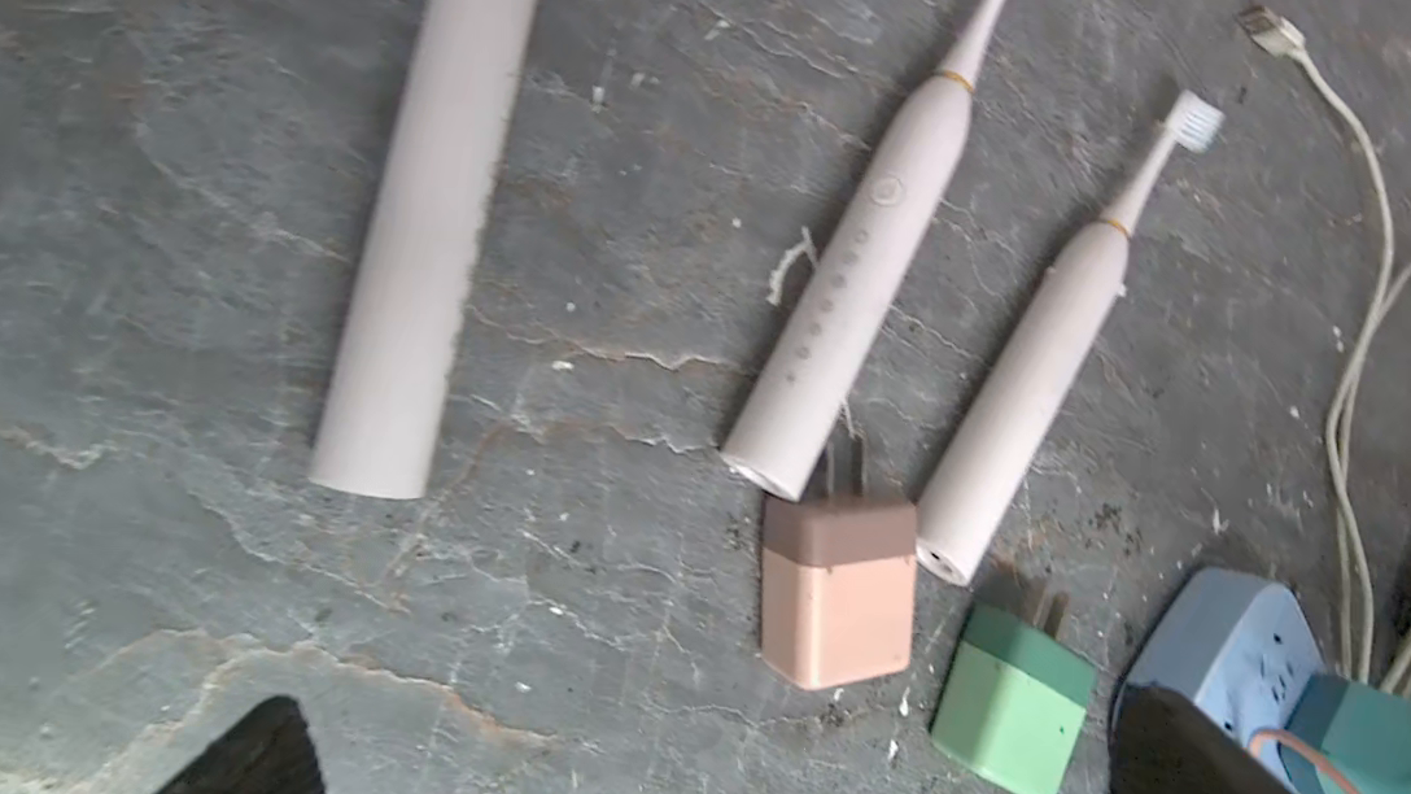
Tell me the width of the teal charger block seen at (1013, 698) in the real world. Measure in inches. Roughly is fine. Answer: 2 inches wide.
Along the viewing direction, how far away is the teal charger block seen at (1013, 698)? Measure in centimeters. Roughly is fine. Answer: 27 centimeters from the camera.
